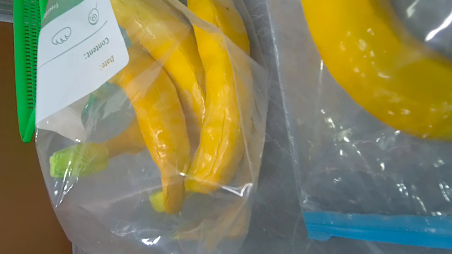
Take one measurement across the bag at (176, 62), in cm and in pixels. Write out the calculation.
Physical span ≈ 14.9 cm
Endpoints: (38, 59), (259, 65)
Span in the image = √((259 - 38)² + (65 - 59)²) = 221 px
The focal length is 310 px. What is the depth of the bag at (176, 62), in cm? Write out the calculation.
Depth = focal length × physical span / span in the image = 310 × 14.9 / 221 = 20.9 cm
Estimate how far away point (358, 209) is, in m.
0.162
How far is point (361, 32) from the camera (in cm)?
13.5
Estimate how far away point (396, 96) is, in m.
0.127
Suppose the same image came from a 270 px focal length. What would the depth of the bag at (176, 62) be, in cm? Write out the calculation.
Depth = focal length × physical span / span in the image = 270 × 14.9 / 221 = 18.2 cm
